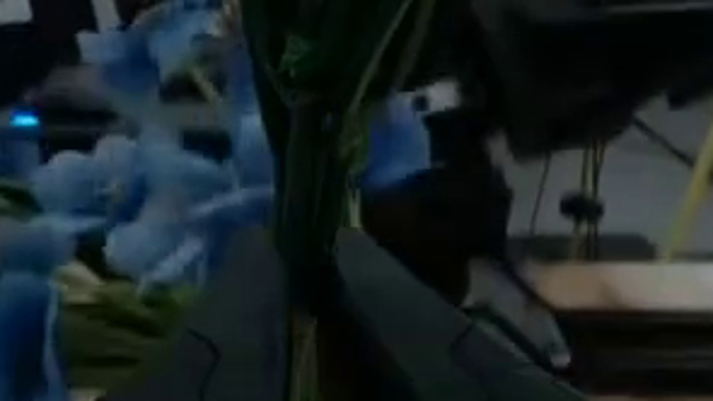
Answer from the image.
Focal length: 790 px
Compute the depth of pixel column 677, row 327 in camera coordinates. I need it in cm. 55.8 centimeters.
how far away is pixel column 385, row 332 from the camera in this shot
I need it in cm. 7.7 centimeters.
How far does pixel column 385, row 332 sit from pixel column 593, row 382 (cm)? 45.8 centimeters.
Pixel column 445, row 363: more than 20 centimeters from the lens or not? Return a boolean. False
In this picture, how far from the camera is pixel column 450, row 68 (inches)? 11.1 inches.
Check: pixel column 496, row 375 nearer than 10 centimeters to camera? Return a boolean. True
